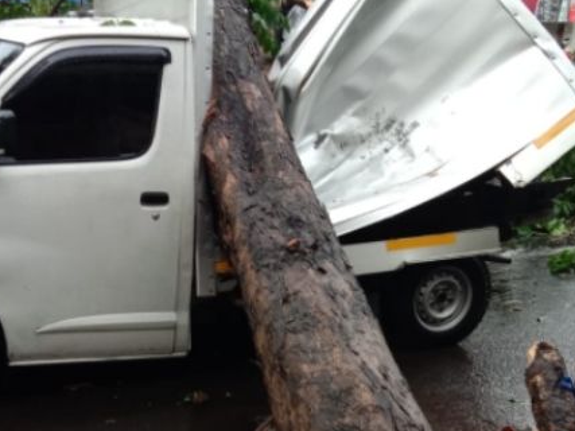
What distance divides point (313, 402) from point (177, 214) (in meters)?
1.78

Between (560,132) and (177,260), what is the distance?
2248 millimetres

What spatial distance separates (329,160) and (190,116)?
1325 mm

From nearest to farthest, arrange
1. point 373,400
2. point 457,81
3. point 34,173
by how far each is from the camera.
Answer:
point 373,400 < point 34,173 < point 457,81

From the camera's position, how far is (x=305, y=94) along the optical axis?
21.4 ft

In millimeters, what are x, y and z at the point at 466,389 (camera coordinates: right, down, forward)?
(997, 972, 6039)

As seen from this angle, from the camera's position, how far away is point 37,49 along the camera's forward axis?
5276 mm

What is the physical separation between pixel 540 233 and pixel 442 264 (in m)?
3.43

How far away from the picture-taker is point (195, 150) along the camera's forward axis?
17.9 ft

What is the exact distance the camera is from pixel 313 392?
394 centimetres

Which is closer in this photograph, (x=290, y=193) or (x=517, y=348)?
(x=290, y=193)

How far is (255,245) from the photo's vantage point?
4.92m

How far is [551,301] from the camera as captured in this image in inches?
309

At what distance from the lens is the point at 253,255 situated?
489cm

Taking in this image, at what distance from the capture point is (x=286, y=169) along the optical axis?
5.40m

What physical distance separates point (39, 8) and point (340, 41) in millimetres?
2558

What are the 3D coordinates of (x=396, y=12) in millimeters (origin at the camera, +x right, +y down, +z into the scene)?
(656, -1222, 6526)

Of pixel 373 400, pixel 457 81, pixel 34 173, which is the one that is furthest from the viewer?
pixel 457 81

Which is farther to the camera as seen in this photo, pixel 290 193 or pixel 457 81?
pixel 457 81

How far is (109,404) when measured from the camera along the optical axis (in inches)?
220

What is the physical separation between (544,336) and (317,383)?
11.2 ft

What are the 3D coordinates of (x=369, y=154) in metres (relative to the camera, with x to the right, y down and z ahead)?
(0.49, -0.37, 6.48)

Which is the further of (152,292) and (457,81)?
(457,81)
